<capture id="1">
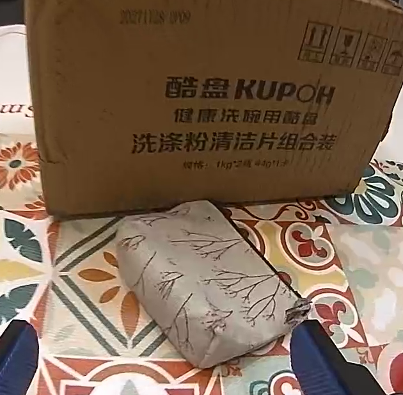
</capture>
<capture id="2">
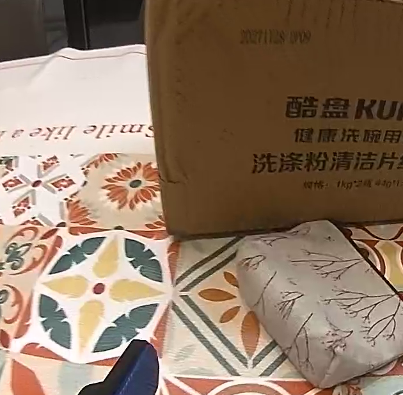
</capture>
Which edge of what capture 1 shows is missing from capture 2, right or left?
right

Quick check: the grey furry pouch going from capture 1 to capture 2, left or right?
right

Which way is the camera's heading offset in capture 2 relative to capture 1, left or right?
left

